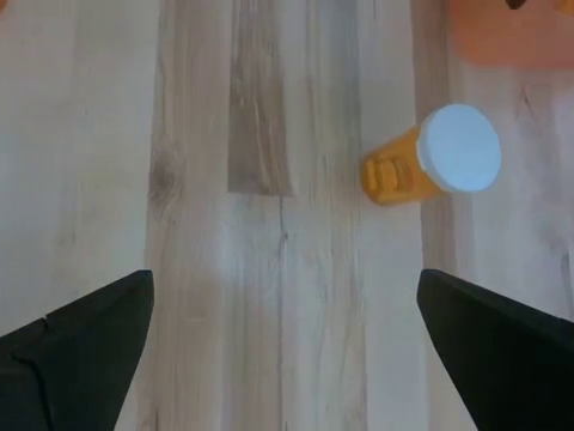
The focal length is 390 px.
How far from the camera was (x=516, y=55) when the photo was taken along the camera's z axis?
29.7cm

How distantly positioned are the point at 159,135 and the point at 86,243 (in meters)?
0.071

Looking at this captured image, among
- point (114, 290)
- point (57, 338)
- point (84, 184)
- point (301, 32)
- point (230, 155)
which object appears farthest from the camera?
point (301, 32)

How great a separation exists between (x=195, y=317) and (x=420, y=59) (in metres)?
0.237

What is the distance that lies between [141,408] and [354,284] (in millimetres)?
139

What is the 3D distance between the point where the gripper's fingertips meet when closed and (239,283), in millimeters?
112

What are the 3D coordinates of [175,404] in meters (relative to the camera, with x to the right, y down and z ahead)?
(-0.059, 0.098, 0.195)

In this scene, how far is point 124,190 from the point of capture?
0.656ft

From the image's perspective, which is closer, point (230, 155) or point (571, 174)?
point (230, 155)

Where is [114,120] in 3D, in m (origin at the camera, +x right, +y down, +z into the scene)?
(-0.095, -0.052, 0.203)

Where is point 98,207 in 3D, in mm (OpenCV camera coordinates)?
(-100, -4, 194)

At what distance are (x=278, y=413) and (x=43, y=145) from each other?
192 mm

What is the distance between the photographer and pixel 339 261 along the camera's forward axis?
0.240m

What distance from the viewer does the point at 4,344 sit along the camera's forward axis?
59mm

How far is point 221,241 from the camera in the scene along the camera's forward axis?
0.707ft

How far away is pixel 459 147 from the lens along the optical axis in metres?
0.198

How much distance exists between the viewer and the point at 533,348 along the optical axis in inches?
2.80

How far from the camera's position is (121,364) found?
0.083 m

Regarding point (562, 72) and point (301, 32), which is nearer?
point (301, 32)

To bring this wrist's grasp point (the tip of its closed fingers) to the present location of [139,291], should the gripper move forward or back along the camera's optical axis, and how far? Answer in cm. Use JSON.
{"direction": "back", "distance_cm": 1.9}

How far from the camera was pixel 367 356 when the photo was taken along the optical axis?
23.8 cm

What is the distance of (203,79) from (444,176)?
14.3 centimetres

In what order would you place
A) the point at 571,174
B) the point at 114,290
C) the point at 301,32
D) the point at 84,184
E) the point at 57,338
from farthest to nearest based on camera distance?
the point at 571,174, the point at 301,32, the point at 84,184, the point at 114,290, the point at 57,338

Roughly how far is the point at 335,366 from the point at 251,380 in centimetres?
5.2

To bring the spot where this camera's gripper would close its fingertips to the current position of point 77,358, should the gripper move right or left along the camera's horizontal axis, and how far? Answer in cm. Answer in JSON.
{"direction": "left", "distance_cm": 3.8}

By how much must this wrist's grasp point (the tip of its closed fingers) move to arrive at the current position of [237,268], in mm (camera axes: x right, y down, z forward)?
(-29, 11, 107)
